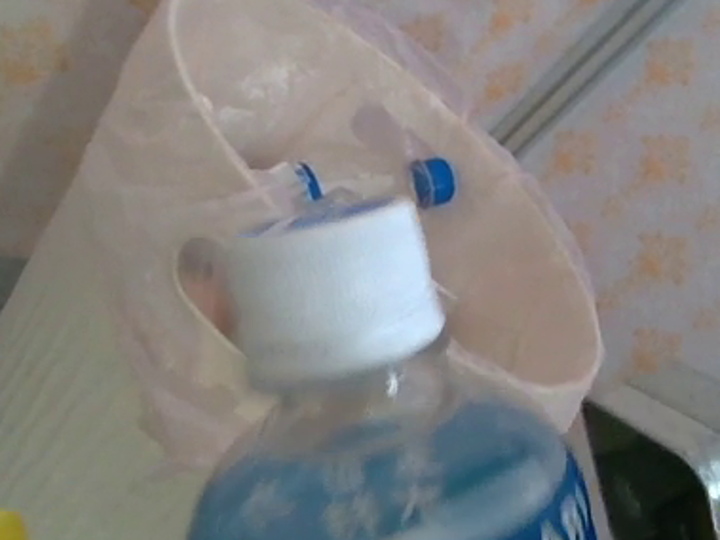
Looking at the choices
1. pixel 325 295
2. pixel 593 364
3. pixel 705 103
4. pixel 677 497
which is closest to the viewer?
pixel 325 295

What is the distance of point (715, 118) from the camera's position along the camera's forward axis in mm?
680

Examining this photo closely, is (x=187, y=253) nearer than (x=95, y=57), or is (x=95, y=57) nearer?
(x=187, y=253)

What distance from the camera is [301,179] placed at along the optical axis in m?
0.429

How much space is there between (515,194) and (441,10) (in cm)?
22.7

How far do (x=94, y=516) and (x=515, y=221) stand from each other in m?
0.286

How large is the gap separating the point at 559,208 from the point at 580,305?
0.390 metres

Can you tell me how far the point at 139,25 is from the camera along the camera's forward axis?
486 millimetres

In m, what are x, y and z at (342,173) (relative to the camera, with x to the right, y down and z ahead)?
(-0.011, -0.062, 0.488)

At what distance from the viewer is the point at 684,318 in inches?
27.06

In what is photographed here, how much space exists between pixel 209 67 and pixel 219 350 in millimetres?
187

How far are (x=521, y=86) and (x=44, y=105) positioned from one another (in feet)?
1.516

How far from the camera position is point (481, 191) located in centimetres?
47.4

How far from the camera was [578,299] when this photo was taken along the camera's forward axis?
16.02 inches

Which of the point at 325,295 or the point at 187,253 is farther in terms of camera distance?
the point at 187,253

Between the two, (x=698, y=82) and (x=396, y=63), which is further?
(x=698, y=82)

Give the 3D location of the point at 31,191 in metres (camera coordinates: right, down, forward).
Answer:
(-0.242, -0.058, 0.553)

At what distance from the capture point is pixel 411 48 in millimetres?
466

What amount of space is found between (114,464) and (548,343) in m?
0.224

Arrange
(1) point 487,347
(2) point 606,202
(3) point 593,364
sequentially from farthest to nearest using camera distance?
(2) point 606,202 > (1) point 487,347 > (3) point 593,364

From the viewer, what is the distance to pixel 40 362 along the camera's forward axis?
1.104 feet

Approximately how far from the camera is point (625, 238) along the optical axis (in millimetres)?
727

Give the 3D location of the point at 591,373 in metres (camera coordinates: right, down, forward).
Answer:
(0.104, 0.046, 0.332)
